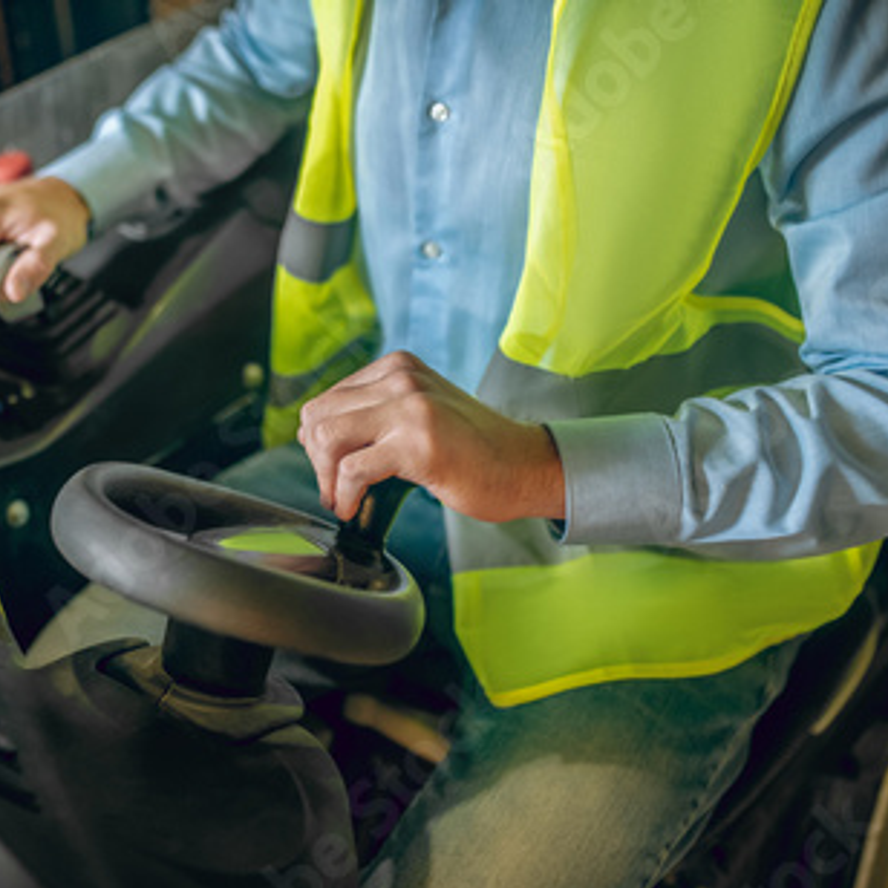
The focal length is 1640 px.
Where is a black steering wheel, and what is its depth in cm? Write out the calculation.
Location: (243, 563)
Edge pixels: (56, 508), (422, 612)
Size in the image = sqrt((422 - 56)^2 + (612 - 508)^2) = 380 px
True size: about 25.0 cm
Depth = focal length * true size / size in the image = 1640 * 25.0 / 380 = 107.9 cm
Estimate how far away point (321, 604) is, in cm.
105.0
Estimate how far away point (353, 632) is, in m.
1.059
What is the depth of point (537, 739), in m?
1.351
